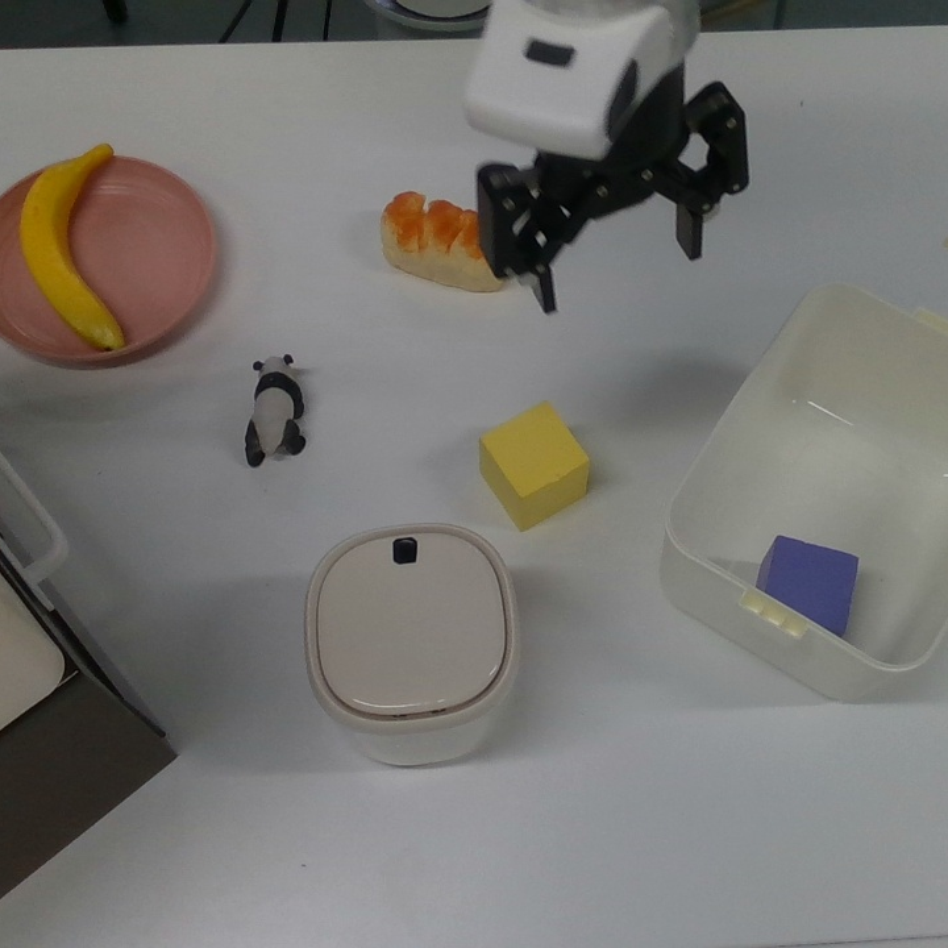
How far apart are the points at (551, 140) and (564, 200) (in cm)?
11.8
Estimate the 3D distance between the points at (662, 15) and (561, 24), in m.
0.043
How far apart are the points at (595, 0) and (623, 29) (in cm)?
1.6
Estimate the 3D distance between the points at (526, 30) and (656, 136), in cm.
9.4
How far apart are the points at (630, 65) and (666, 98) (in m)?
0.062
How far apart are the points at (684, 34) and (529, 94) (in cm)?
8.3
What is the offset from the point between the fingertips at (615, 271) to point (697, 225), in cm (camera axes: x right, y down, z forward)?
4.5, -2.2, -2.4
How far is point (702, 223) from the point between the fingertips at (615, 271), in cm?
5.7
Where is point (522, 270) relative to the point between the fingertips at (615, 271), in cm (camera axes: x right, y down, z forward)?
-5.4, 0.4, -2.8
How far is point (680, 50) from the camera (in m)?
0.520
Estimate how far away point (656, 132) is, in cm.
55.8
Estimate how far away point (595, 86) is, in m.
0.481
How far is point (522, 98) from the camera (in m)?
0.486
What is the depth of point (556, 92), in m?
0.483
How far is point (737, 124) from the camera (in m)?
0.609
